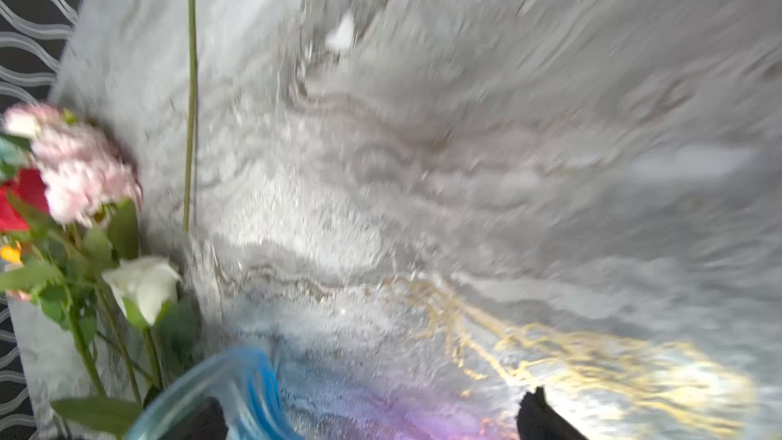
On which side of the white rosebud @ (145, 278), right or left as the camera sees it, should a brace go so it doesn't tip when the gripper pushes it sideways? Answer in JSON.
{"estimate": "left"}
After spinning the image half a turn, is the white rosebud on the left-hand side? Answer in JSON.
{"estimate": "no"}
